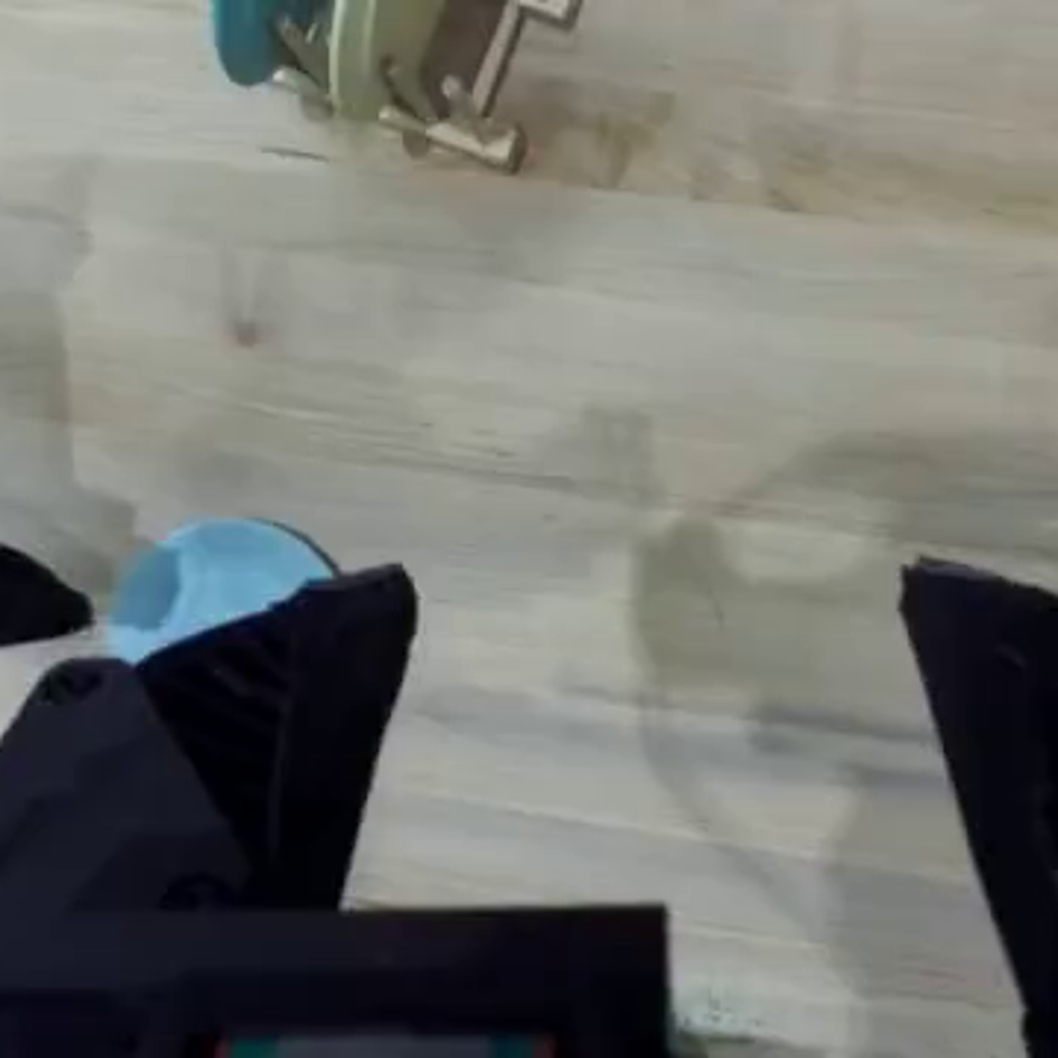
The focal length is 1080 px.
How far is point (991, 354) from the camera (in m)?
0.470
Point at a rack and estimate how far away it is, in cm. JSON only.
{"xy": [404, 45], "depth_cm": 42.8}
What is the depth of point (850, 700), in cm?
47.6
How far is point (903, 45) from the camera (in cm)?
47.2
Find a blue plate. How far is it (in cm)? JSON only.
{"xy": [201, 574], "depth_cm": 49.1}
